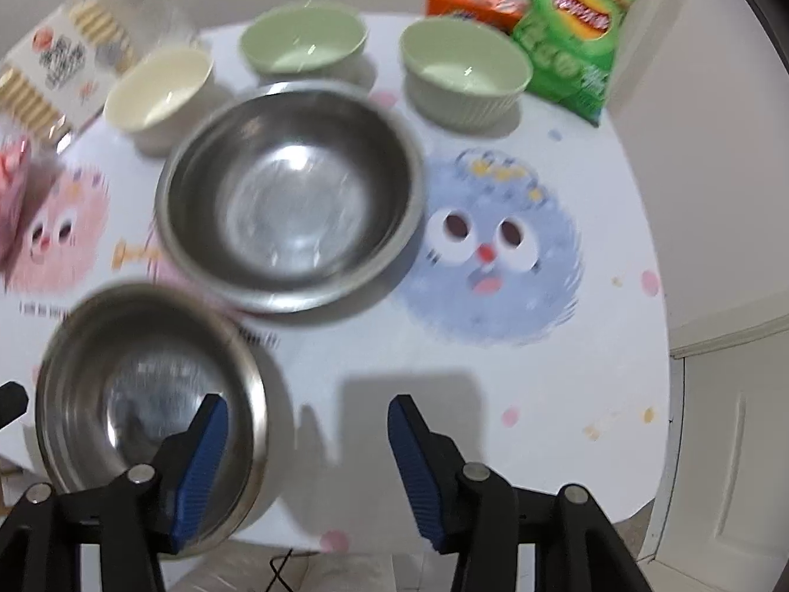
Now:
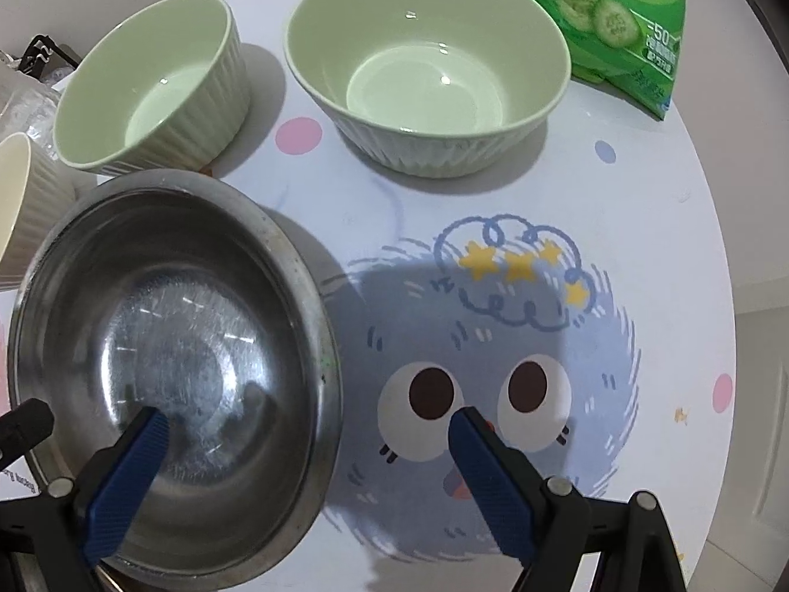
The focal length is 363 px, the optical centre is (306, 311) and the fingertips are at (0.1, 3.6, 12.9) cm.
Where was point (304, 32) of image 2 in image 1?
[411, 40]
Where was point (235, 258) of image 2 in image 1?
[359, 142]
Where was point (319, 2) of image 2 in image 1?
[417, 30]
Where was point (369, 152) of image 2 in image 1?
[425, 109]
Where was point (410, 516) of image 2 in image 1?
[447, 303]
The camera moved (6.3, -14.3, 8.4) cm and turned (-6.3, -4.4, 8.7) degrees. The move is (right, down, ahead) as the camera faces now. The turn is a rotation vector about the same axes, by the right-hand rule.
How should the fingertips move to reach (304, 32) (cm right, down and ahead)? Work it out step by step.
Same point in image 1: (411, 40)
Lens distortion: too large to triangulate
Estimated depth ≈ 12.0 cm
Right of the camera ≈ -0.1 cm
Down from the camera ≈ -11.8 cm
From the fingertips = (right, down, depth) - fingertips = (-0.1, -11.8, 12.0) - (0.1, 3.6, 12.9) = (-0.2, -15.4, -0.9) cm
Would closing now pinch that exact spot? no
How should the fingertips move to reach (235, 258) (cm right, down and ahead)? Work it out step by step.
Same point in image 1: (359, 142)
Lens distortion: too large to triangulate
Estimated depth ≈ 14.4 cm
Right of the camera = (x - centre x) × depth / focal length = (235 - 306) × 14.4 / 363 = -2.8 cm
Down from the camera = (y - centre y) × depth / focal length = (258 - 311) × 14.4 / 363 = -2.1 cm
From the fingertips = (right, down, depth) - fingertips = (-2.8, -2.1, 14.4) - (0.1, 3.6, 12.9) = (-2.9, -5.7, 1.5) cm
Would closing now pinch that exact spot? no
